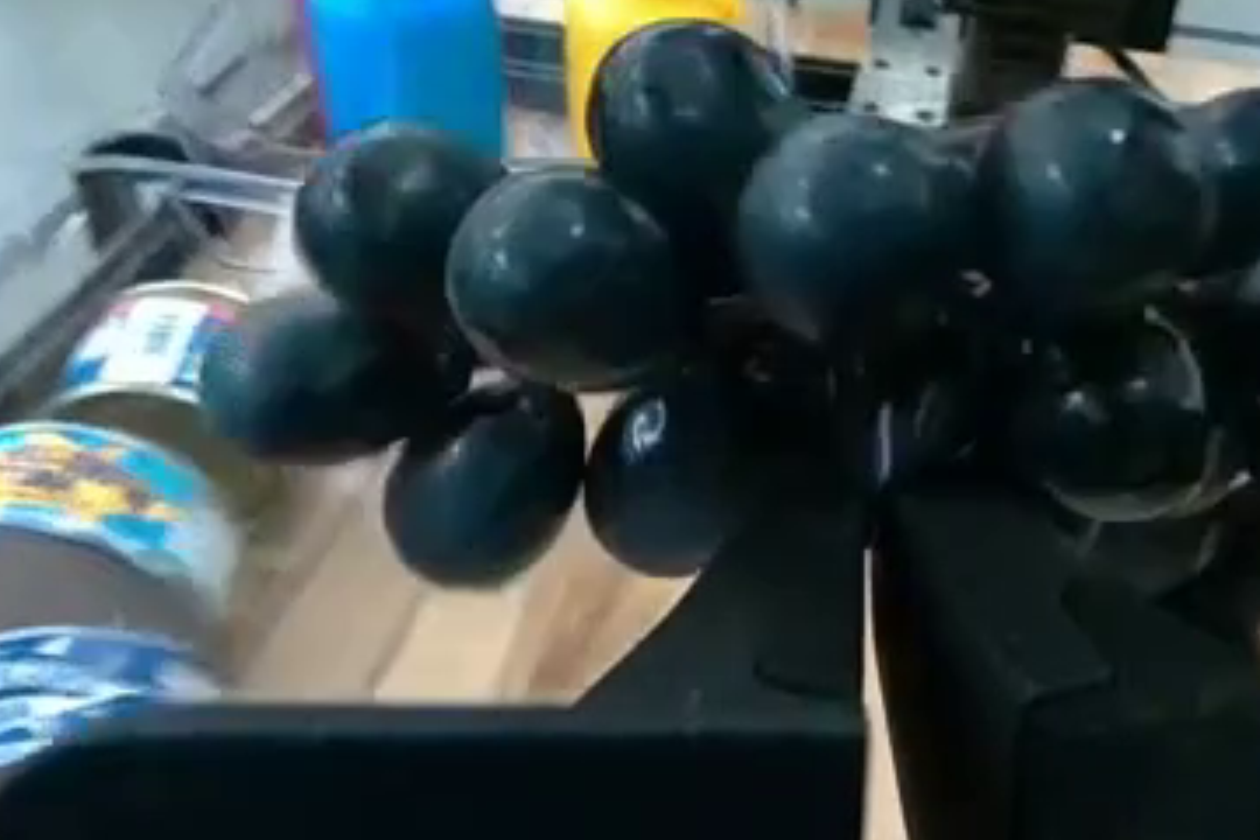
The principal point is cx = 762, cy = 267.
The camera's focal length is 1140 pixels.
Provide the 3D position vector of the blue bottle in the camera's frame, axes x right, y down, z forward, in meters.
Answer: -0.135, -0.090, 0.433
